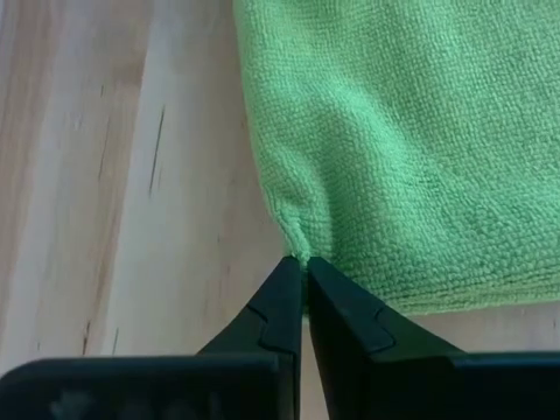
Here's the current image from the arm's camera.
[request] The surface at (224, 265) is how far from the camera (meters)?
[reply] 0.140 meters
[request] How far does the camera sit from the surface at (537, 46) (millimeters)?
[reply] 130 millimeters
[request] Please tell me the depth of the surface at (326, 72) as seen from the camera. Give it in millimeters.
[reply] 132 millimeters
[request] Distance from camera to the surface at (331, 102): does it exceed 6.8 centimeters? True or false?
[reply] True
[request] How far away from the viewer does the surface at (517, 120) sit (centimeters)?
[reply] 12.4 centimeters
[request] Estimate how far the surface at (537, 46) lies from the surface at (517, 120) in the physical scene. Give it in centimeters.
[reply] 3.0 centimeters
